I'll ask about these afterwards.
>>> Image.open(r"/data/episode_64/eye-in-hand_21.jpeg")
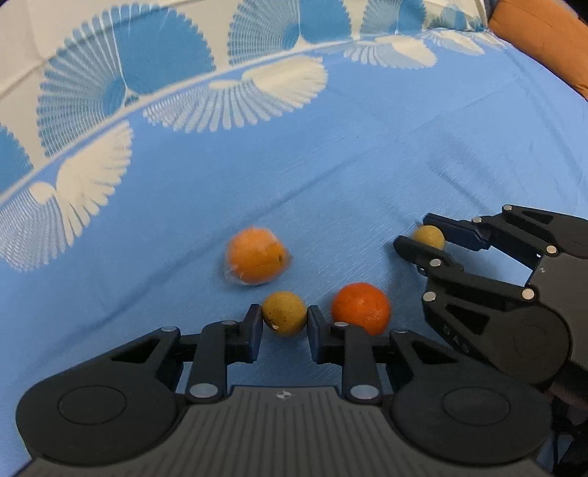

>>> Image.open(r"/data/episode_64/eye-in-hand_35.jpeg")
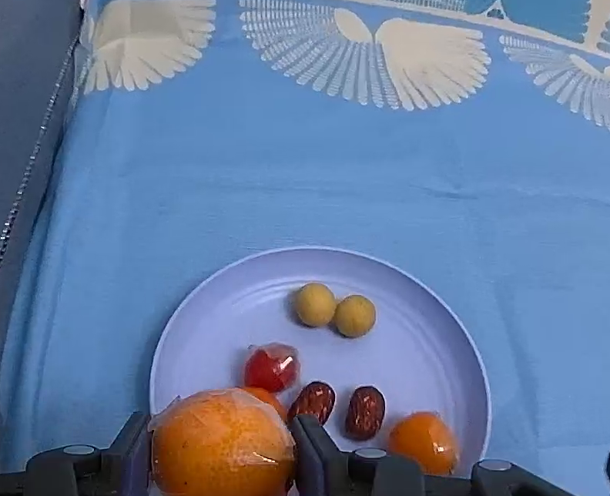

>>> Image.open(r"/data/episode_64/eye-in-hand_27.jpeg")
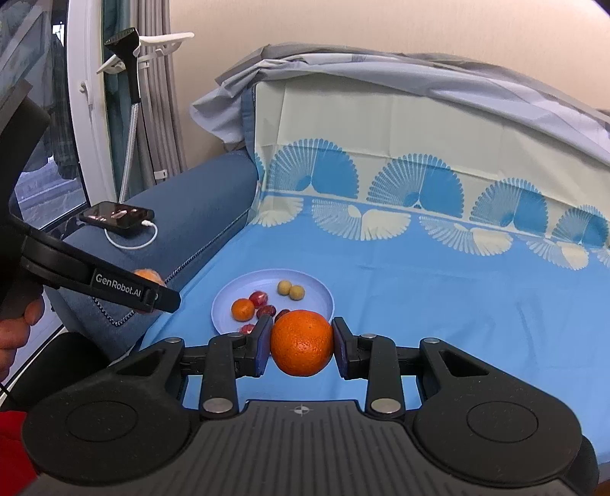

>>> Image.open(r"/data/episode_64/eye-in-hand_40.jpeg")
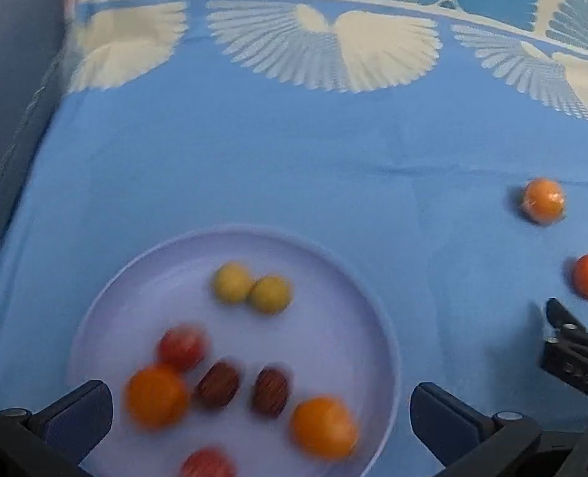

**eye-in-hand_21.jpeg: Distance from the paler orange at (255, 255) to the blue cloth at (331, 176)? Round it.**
~11cm

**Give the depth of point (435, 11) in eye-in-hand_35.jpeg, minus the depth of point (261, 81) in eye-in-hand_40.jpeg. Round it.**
15cm

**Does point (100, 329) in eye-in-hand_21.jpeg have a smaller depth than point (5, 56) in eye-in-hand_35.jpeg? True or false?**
True

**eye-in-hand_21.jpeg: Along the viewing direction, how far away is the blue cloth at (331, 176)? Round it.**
~23cm

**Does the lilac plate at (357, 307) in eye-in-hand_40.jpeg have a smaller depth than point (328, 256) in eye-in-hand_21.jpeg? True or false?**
False

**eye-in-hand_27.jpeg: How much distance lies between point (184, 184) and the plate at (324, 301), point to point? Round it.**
~42cm

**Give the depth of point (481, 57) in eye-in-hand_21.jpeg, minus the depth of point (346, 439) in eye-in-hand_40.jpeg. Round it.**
18cm

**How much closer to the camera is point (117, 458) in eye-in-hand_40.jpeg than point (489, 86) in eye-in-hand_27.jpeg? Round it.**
31cm

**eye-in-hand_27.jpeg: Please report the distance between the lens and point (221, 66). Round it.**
~89cm

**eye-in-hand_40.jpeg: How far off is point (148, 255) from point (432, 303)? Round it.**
~20cm

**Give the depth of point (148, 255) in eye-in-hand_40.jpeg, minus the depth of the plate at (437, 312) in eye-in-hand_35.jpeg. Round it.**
-6cm

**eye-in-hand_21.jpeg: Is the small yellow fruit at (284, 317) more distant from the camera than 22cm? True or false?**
False

